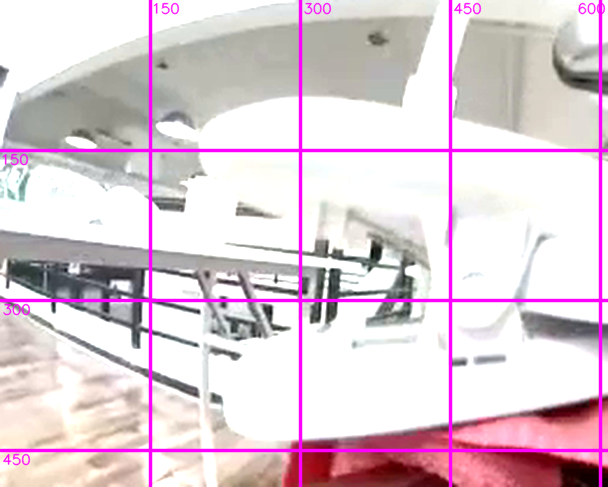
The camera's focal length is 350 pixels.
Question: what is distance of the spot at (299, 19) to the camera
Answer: 2.08m

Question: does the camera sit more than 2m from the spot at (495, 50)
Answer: yes

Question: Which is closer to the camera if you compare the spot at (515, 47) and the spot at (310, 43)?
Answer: the spot at (515, 47)

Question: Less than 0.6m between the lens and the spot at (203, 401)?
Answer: no

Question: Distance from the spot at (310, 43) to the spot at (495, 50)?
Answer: 2.06m

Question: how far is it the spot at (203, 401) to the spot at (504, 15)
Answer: 2.04m

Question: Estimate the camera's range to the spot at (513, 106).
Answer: 4.15m

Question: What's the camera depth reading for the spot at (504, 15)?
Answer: 1.43m

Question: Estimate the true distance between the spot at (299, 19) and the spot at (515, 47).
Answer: 2.55m

